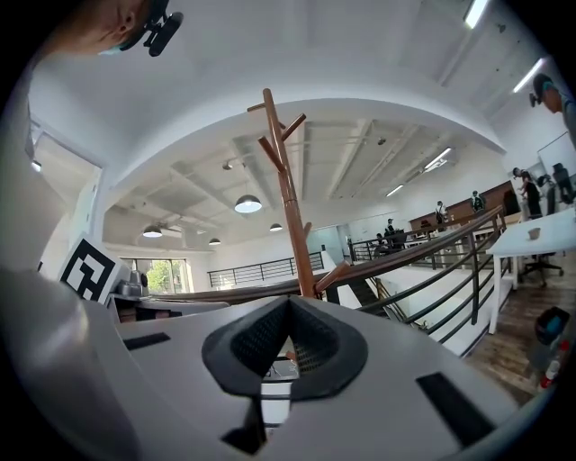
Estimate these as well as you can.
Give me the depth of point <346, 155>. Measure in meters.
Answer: About 3.772 meters.
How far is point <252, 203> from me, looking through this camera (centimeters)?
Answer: About 249.7 centimeters.
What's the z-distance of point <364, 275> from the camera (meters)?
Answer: About 0.607 meters.
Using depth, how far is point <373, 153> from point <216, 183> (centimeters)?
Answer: About 520.1 centimeters.
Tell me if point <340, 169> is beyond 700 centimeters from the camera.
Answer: No.
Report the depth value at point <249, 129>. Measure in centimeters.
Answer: About 97.9 centimeters.
